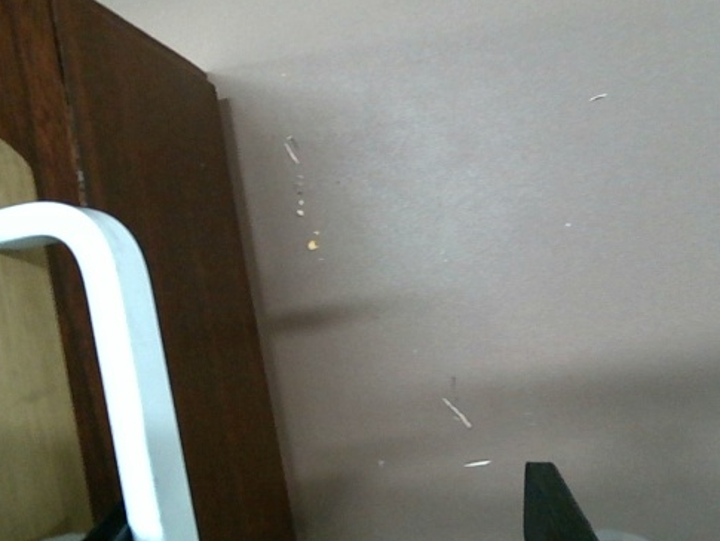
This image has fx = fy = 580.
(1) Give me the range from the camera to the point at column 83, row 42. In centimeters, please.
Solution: 18 cm
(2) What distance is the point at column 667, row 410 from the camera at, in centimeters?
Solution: 23 cm
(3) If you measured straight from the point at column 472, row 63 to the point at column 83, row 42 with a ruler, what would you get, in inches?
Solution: 6 in
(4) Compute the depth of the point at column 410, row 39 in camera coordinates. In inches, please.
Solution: 10 in
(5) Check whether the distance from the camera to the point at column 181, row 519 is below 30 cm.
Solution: Yes
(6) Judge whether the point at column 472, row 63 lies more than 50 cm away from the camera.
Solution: No
